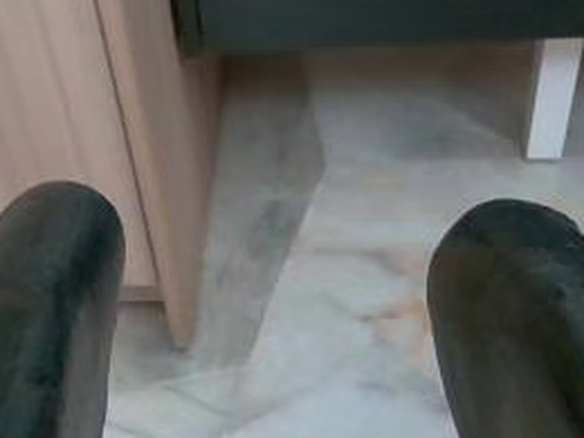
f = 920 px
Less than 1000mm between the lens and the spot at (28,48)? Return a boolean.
True
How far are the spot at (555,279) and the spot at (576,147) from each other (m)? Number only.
1.013
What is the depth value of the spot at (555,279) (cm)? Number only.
8.4
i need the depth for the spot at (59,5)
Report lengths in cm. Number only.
60.3
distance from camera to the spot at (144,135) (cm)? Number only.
68.5
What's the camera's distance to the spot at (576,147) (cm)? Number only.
105.0
